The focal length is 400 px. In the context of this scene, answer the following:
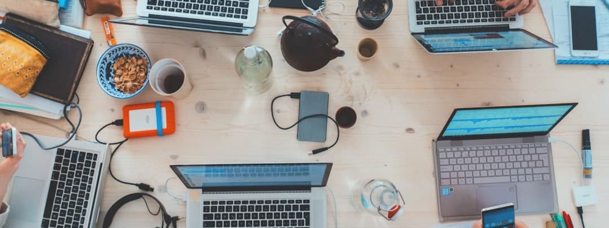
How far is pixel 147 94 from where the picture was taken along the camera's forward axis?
3.48 ft

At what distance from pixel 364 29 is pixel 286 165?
18.6 inches

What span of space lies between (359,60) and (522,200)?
0.57 meters

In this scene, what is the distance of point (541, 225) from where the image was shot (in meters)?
1.04

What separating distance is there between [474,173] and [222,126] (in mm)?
676

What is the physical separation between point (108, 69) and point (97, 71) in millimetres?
39

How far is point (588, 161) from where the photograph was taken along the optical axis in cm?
106

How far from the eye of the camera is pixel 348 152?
1058 mm

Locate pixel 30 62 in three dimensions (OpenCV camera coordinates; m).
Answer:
(-0.67, -0.13, 0.97)

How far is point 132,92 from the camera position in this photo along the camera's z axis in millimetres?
1021

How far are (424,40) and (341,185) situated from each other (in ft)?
1.46

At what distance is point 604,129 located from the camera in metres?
1.09

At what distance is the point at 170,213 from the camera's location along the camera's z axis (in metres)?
1.03

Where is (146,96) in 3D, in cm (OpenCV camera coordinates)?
(-42, -5, 106)

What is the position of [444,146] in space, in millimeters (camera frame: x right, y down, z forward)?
(370, 85, 1049)

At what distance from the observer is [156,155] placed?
3.43 feet

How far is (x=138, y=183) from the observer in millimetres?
1035

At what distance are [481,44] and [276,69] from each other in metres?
0.53
